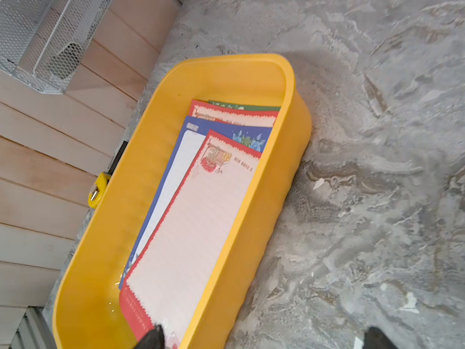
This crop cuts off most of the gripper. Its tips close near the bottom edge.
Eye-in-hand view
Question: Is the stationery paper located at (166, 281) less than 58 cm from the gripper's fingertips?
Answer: Yes.

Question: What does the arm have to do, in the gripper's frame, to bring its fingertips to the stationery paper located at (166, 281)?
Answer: Left by 12.3 cm, down by 16.8 cm and forward by 19.8 cm.

